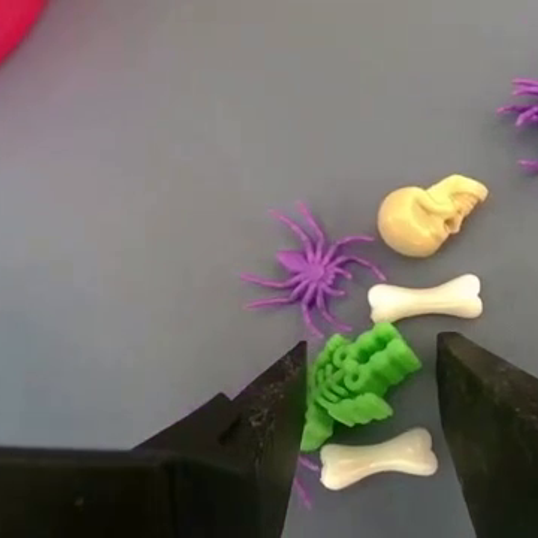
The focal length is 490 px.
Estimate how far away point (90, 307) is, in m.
0.132
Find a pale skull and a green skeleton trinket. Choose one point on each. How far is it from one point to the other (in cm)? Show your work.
Pale skull: pixel (423, 214), depth ~ 10.6 cm
Green skeleton trinket: pixel (348, 392), depth ~ 10.5 cm
Difference across the image ~ 4.2 cm
Depth difference = 10.6 - 10.5 = 0.1 cm
Total distance = sqrt(difference across the image**2 + depth difference**2) = sqrt(4.2**2 + 0.1**2) = 4.2 cm
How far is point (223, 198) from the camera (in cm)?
12.9
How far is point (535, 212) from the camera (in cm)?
11.0
